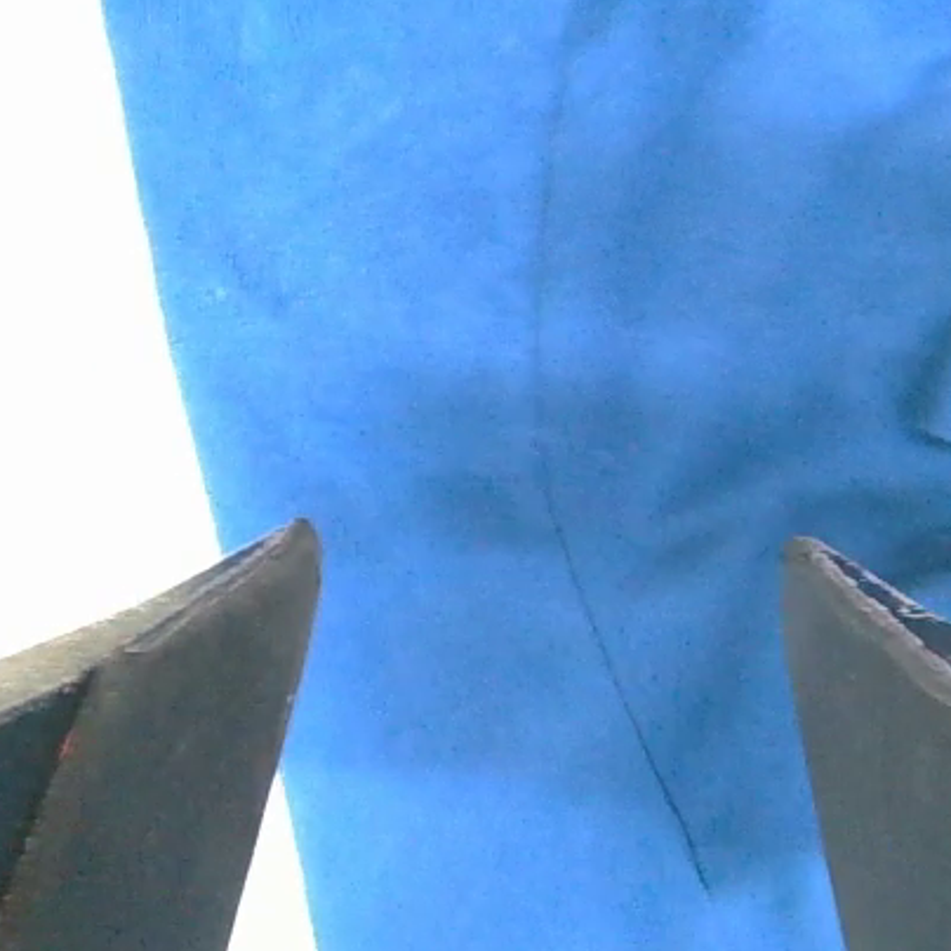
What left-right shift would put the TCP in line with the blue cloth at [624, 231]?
Right by 0.014 m.
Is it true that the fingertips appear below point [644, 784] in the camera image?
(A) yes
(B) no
B
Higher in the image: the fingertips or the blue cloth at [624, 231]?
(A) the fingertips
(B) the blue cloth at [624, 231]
B
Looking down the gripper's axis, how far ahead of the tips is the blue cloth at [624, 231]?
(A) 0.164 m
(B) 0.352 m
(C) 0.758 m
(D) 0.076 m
D
